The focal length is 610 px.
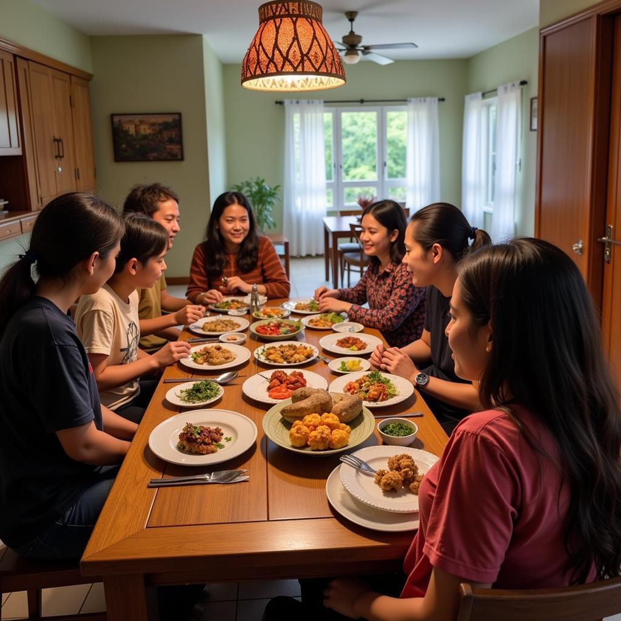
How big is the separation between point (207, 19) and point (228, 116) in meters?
3.09

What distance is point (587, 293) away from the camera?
0.94 m

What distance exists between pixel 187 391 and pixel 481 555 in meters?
1.13

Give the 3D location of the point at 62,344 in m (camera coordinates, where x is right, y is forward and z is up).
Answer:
(-0.57, 1.40, -0.08)

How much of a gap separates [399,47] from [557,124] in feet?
8.85

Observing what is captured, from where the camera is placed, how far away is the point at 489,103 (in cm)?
810

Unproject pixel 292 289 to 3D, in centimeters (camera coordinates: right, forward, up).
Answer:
(-21, 700, 24)

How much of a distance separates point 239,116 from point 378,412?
7907mm

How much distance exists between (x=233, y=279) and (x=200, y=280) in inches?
8.7

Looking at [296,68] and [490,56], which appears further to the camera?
[490,56]

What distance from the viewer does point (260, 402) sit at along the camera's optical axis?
1.77m

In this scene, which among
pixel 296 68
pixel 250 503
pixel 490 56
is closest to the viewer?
pixel 250 503

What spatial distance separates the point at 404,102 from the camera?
8.99 m

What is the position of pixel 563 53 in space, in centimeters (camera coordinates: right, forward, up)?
(156, 374, 159)

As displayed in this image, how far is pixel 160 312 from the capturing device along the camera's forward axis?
9.91 feet

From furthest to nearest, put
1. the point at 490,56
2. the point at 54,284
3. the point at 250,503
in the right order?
1. the point at 490,56
2. the point at 54,284
3. the point at 250,503

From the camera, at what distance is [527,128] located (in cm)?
694

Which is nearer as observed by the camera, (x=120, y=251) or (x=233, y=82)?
(x=120, y=251)

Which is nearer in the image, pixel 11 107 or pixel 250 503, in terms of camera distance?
pixel 250 503

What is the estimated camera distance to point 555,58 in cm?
386

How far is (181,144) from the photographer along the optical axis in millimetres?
6621

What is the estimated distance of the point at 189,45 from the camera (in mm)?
6438

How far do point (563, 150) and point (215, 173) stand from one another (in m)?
4.59
